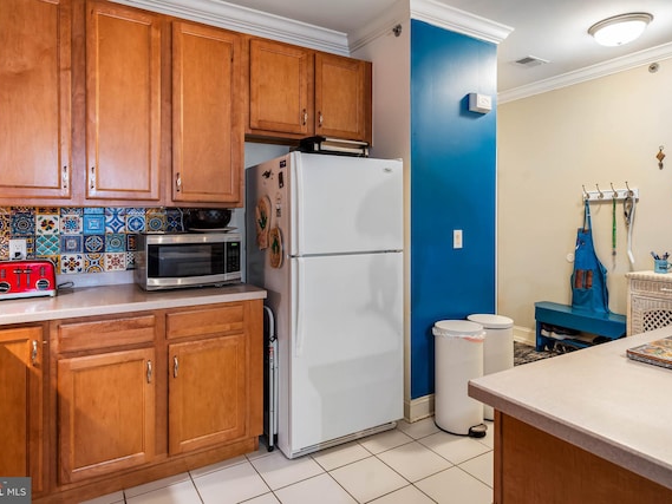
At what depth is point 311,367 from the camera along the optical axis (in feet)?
7.97

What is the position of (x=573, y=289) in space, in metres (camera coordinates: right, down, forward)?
(2.17, 0.34, 4.11)

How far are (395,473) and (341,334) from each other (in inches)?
30.1

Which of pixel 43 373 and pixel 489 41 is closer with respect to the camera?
pixel 43 373

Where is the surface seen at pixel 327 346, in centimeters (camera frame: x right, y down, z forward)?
(-5, 53, 248)

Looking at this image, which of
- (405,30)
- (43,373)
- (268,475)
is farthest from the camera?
(405,30)

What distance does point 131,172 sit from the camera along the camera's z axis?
2.36m

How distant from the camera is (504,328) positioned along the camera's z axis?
292 cm

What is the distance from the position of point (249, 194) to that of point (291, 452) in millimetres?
1581

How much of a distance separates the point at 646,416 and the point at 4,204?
8.47 ft

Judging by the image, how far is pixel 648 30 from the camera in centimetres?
323

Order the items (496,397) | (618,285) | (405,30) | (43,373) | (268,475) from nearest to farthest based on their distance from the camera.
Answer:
(496,397) → (43,373) → (268,475) → (405,30) → (618,285)

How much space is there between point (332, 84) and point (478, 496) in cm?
253

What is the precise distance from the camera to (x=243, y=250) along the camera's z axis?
9.94ft

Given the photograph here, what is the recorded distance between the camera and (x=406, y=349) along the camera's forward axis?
2926mm

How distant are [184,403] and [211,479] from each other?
41cm

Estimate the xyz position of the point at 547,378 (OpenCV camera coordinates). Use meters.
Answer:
(0.55, 0.33, 1.16)

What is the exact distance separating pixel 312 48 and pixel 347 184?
3.75ft

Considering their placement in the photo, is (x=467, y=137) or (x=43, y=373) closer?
(x=43, y=373)

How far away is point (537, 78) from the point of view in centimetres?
426

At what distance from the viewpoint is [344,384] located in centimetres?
254

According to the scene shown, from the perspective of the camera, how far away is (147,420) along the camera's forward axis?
2.17 m

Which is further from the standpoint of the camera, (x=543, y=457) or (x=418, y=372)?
(x=418, y=372)
